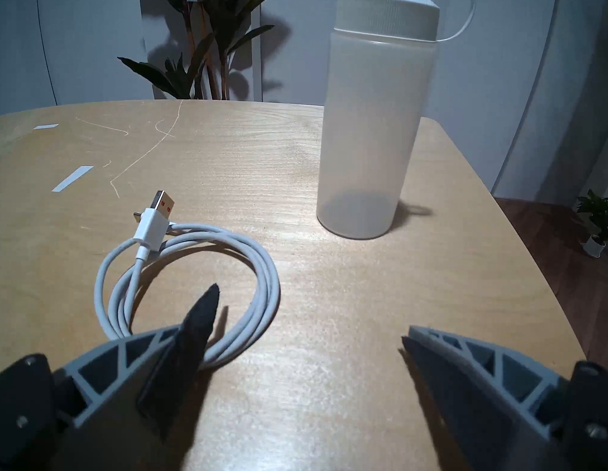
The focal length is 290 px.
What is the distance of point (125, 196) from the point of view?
0.693 ft

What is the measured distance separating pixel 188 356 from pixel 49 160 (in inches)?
12.03

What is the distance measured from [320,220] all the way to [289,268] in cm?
4.6

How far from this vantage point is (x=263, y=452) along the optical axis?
0.091 m

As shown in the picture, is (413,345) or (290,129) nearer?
(413,345)

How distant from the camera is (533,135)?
150.1 centimetres

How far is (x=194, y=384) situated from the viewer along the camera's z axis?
10.9 centimetres

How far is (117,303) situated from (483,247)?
0.211m

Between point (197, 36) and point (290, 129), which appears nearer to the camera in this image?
point (290, 129)

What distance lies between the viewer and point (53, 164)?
256 millimetres

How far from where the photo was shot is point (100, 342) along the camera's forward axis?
0.393ft

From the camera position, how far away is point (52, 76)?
4.698ft

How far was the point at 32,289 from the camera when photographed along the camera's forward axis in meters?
0.139

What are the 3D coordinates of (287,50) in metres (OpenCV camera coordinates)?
(-0.081, -0.912, 1.384)

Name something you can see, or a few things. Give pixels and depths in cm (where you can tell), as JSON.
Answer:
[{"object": "translucent white squeeze bottle", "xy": [375, 114], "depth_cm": 13.2}, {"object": "coiled white cable", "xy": [188, 280]}]

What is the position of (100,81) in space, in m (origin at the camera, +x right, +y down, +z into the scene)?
(-1.134, -0.865, 1.465)

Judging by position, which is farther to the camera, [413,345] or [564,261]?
[564,261]

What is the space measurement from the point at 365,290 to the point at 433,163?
18.2cm
